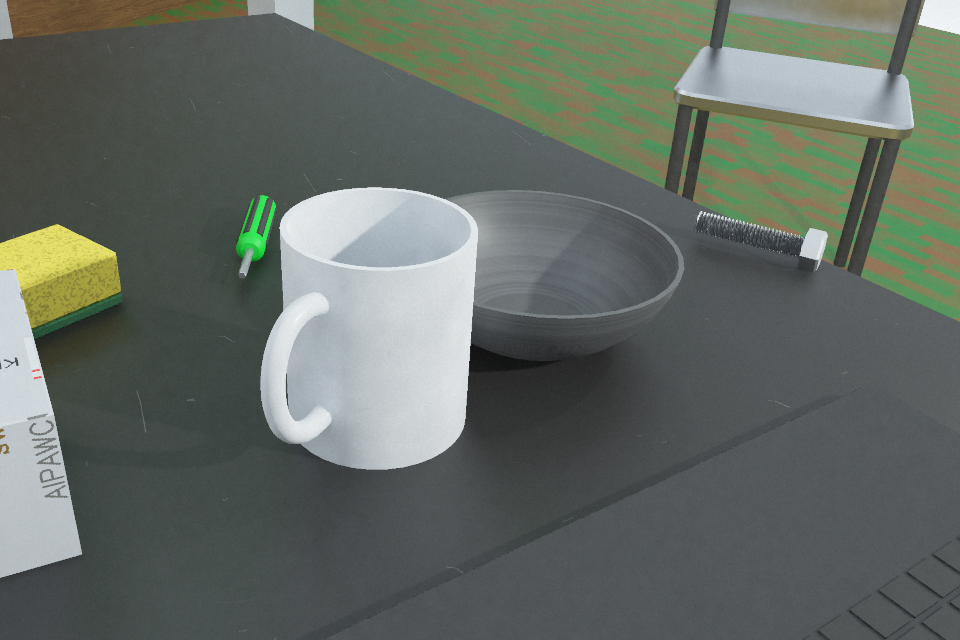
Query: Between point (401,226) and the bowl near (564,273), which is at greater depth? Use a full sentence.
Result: Of point (401,226) and the bowl near (564,273), the one sitting further away is the bowl near (564,273).
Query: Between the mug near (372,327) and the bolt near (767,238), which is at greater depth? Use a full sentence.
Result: Of the mug near (372,327) and the bolt near (767,238), the one sitting further away is the bolt.
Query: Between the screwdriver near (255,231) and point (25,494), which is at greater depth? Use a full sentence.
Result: Of the screwdriver near (255,231) and point (25,494), the one sitting further away is the screwdriver near (255,231).
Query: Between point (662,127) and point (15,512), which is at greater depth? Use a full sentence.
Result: Of point (662,127) and point (15,512), the one sitting further away is point (662,127).
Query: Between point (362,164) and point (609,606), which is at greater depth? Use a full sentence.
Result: Of point (362,164) and point (609,606), the one sitting further away is point (362,164).
